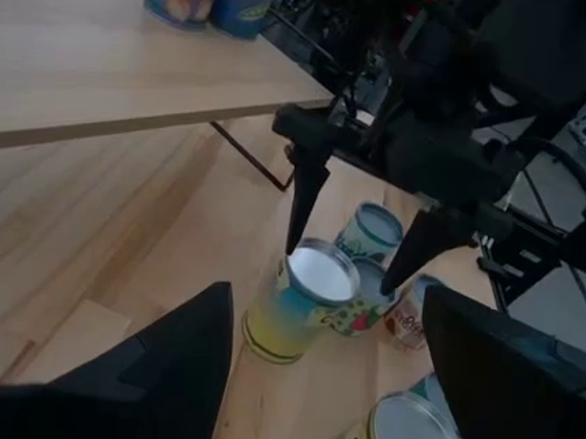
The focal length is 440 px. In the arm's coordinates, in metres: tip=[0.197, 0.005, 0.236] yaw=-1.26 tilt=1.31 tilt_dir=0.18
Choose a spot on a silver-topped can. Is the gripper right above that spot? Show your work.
Silver-topped can: at (356, 316)
Spot straight below the gripper: below the picture
Offset right in the picture: about 0.153 m
Offset up in the picture: about 0.225 m
Picture right, in the arm's axes = (cos(yaw), sin(yaw)) = (cos(-1.26), sin(-1.26)) = (0.306, -0.952)
Picture up, in the arm's axes = (-sin(yaw), cos(yaw)) = (0.952, 0.306)
Move = offset right * picture right + offset up * picture up = 0.153 * (0.306, -0.952) + 0.225 * (0.952, 0.306) = (0.261, -0.077) m
New position = tip + move = (0.197, 0.005) + (0.261, -0.077) = (0.458, -0.072) m
Distance to move = sqrt(0.261^2 + (-0.077)^2) = 0.272 m
Lined up (within 0.02 m)? 0.272 >= 0.02, so no
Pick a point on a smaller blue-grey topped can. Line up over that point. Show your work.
Smaller blue-grey topped can: at (371, 235)
Spot straight below the gripper: below the picture
Offset right in the picture: about 0.148 m
Offset up in the picture: about 0.295 m
Picture right, in the arm's axes = (cos(yaw), sin(yaw)) = (cos(-1.26), sin(-1.26)) = (0.306, -0.952)
Picture up, in the arm's axes = (-sin(yaw), cos(yaw)) = (0.952, 0.306)
Move = offset right * picture right + offset up * picture up = 0.148 * (0.306, -0.952) + 0.295 * (0.952, 0.306) = (0.326, -0.051) m
New position = tip + move = (0.197, 0.005) + (0.326, -0.051) = (0.523, -0.046) m
Distance to move = sqrt(0.326^2 + (-0.051)^2) = 0.330 m
Already lined up (within 0.02 m)? 0.330 >= 0.02, so no
